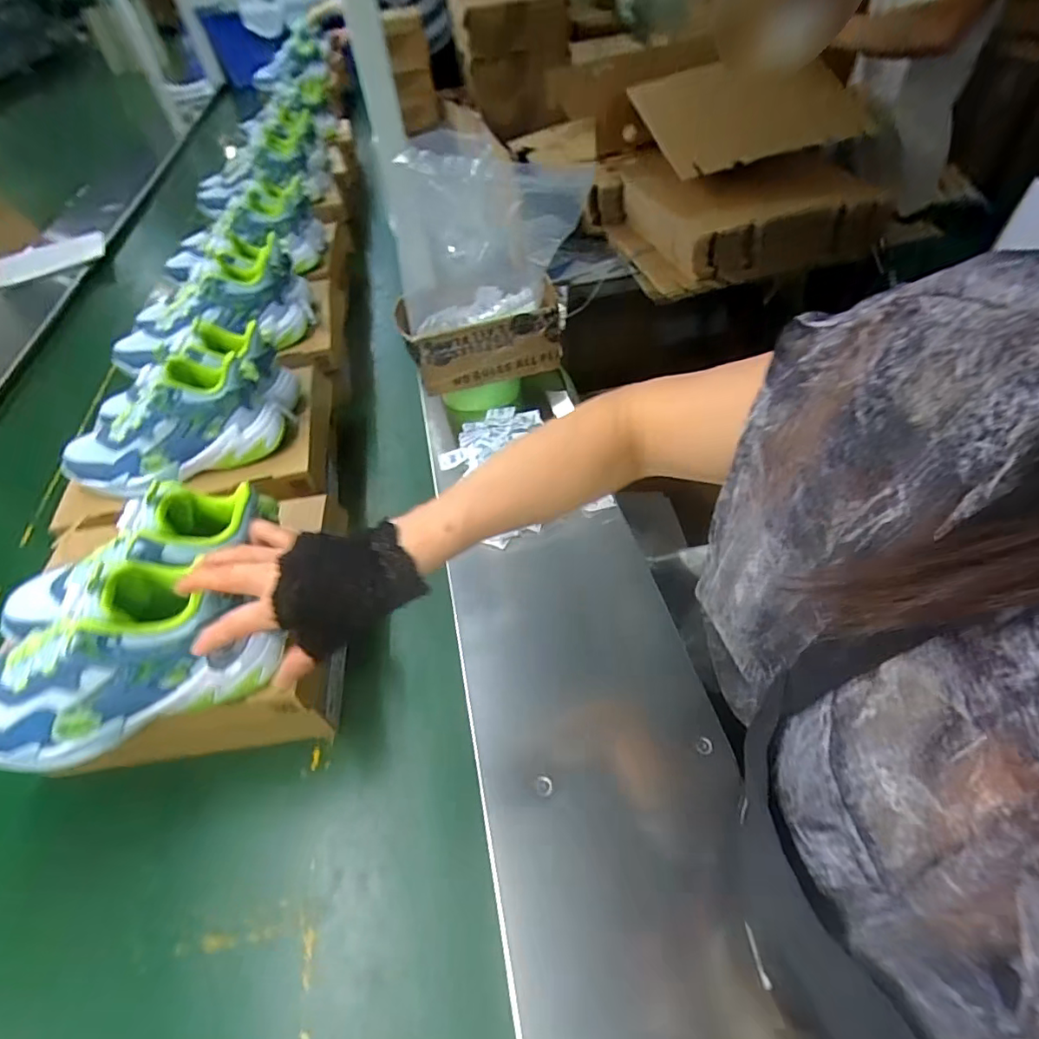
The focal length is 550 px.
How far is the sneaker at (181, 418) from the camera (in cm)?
68.4
